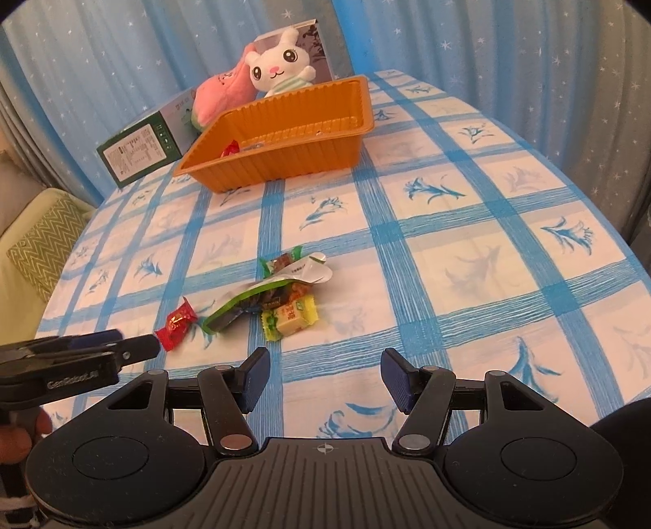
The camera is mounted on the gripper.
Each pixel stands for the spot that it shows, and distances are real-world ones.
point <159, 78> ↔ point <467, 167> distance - 0.96 m
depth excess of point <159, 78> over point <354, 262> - 0.45 m
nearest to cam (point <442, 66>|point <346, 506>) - point <346, 506>
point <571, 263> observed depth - 0.20 m
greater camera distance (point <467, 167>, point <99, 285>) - point <99, 285>
